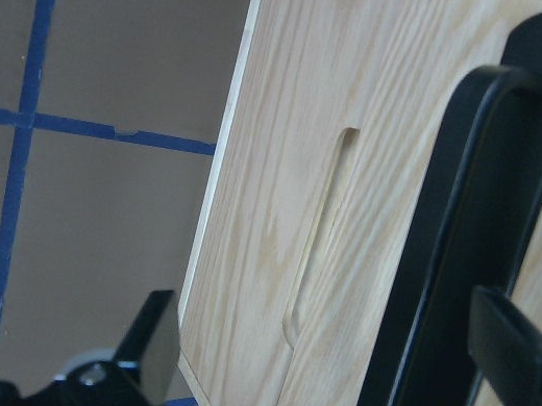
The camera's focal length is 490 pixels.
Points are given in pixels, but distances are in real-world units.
Going straight from the spot at pixel (131, 389) to the spot at pixel (13, 239) covers 11in.
The depth of the spot at pixel (535, 91) is 6in.
In terms of distance to the camera, between the spot at pixel (417, 265) and the spot at pixel (13, 239) the larger belongs to the spot at pixel (13, 239).
Measured from the camera, the spot at pixel (443, 323) is 6in away.
From the look of it, the spot at pixel (503, 108) is 5in from the camera.
Seen from the camera, the spot at pixel (188, 149) lies at a depth of 15in.
